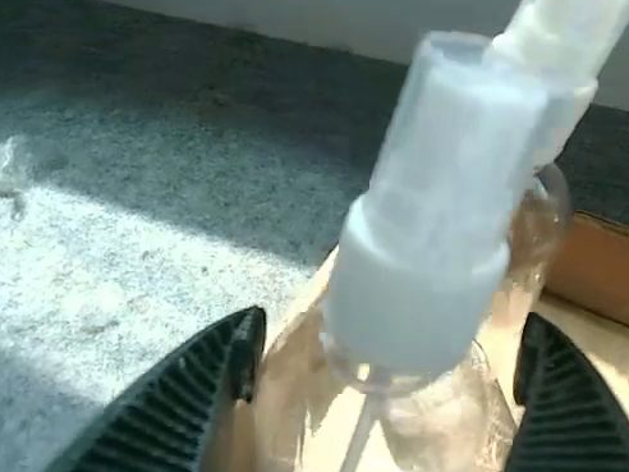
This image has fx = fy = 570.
depth of pixel 549,284
A. 32 cm
B. 22 cm
B
Give the depth of pixel 343,293 relative to the camera.
A. 10 cm
B. 5 cm
C. 3 cm
D. 7 cm
A
Looking at this photo, what's the depth of pixel 235,366?
A. 5 cm
B. 11 cm
B
